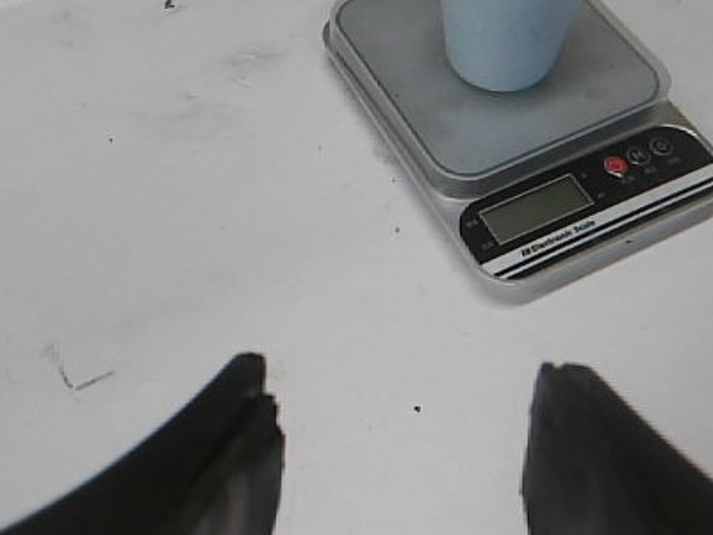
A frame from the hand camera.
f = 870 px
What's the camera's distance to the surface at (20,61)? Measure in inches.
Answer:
20.2 inches
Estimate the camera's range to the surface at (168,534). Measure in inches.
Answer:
3.1 inches
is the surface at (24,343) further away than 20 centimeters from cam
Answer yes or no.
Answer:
Yes
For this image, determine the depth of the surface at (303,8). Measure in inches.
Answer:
21.0 inches
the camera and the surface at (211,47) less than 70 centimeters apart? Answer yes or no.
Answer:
Yes
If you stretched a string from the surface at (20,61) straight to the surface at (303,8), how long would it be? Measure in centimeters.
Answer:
16.6 centimeters
